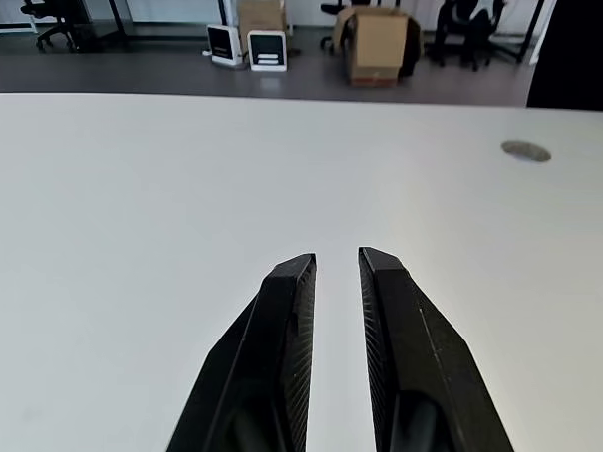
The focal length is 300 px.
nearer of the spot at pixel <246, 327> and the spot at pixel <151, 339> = spot at pixel <246, 327>
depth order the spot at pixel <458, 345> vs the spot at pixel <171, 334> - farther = spot at pixel <171, 334>
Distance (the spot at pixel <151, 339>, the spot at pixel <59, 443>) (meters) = 0.066
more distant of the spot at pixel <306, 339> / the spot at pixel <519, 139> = spot at pixel <519, 139>
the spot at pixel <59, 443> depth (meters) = 0.155
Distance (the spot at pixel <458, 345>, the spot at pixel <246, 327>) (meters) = 0.044
